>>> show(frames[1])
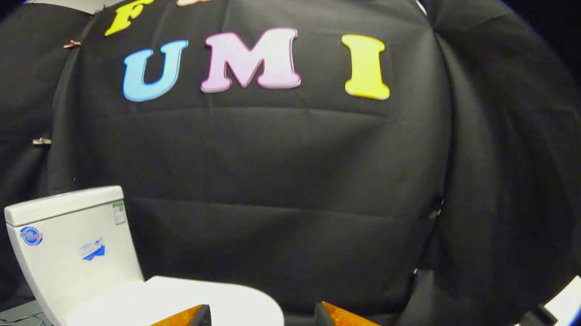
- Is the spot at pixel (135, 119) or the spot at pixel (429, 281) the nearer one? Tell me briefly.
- The closer one is the spot at pixel (429, 281).
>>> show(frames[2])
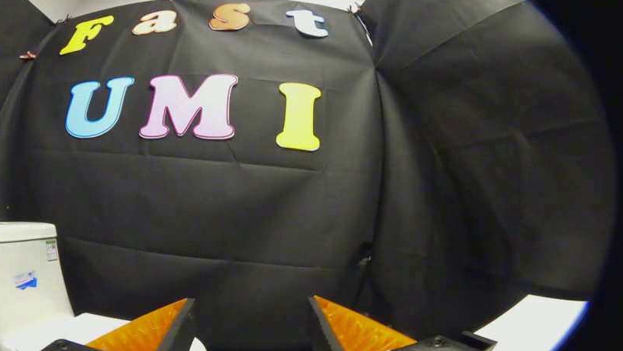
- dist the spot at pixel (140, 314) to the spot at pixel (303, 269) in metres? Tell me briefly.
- approx 0.612 metres
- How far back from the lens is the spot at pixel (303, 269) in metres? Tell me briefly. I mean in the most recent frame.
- Its depth is about 0.767 metres.
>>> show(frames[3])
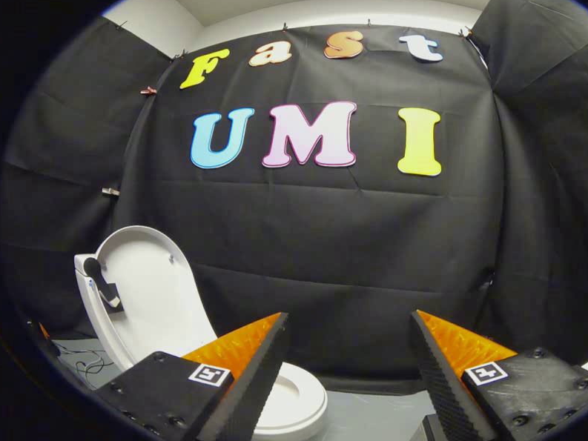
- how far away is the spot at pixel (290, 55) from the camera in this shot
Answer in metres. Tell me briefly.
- Its depth is about 0.975 metres.
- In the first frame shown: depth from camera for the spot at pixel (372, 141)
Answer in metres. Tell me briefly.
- Maybe 0.729 metres.
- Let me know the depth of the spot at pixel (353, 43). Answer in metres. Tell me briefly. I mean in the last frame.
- About 0.859 metres.
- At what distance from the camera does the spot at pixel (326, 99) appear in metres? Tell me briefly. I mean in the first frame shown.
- About 0.750 metres from the camera.
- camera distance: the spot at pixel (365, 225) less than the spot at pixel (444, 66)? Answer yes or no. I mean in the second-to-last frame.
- No
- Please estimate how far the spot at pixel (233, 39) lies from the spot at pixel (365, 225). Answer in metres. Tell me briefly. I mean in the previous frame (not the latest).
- Just about 1.015 metres.
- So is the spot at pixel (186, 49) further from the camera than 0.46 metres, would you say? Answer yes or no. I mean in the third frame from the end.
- Yes
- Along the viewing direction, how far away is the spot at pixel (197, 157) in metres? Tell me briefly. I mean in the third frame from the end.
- Around 0.779 metres.
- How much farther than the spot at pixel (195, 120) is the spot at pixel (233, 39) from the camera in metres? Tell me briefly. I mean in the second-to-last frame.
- Depth difference is 0.123 metres.
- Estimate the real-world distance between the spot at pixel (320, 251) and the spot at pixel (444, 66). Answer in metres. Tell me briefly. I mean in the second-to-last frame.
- Estimated: 0.794 metres.
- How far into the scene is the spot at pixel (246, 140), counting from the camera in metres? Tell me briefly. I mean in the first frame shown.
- Estimated at 0.766 metres.
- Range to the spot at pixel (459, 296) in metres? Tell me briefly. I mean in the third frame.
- I'd say 0.624 metres.
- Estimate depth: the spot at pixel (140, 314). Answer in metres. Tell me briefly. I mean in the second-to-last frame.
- Depth: 0.589 metres.
